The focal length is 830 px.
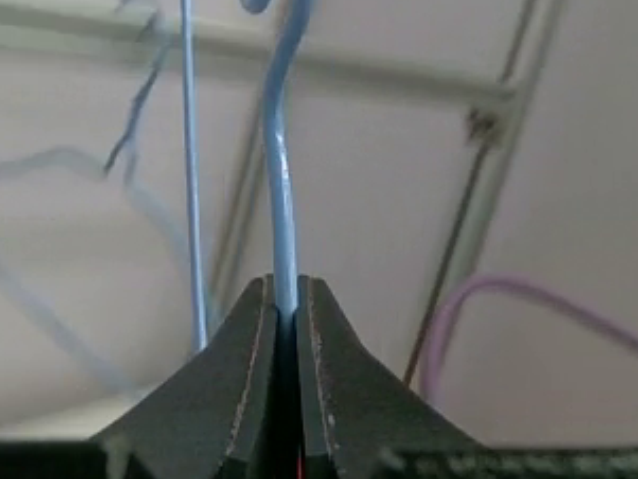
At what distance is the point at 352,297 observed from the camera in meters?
1.05

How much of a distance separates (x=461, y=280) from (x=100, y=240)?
41.9cm

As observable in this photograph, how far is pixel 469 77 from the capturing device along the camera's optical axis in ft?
2.45

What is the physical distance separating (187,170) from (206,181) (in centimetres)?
9.8

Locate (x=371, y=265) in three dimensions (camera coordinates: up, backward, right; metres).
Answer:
(-0.032, -1.028, 0.064)

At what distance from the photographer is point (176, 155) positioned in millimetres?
1023

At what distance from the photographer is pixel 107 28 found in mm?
421

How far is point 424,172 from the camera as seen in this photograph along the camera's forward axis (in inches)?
38.42

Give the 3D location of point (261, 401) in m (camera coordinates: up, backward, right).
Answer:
(-0.018, -0.094, -0.006)

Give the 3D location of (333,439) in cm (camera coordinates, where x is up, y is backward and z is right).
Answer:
(-1.9, -8.0, 0.1)

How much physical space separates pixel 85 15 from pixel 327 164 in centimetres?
66.3

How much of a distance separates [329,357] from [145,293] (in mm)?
992

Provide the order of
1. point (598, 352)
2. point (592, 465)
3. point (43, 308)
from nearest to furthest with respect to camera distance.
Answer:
1. point (592, 465)
2. point (598, 352)
3. point (43, 308)

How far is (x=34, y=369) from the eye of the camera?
962mm

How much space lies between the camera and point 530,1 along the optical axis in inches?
33.84

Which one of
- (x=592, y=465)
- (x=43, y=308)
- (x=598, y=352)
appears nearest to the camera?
(x=592, y=465)

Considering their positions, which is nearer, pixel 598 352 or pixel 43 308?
pixel 598 352

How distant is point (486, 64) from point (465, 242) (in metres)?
0.20

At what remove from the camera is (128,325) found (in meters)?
1.06

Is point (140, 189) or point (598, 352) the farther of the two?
point (140, 189)

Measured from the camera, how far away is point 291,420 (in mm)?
115

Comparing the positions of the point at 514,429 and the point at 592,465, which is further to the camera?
the point at 514,429

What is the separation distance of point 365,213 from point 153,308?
30.7cm
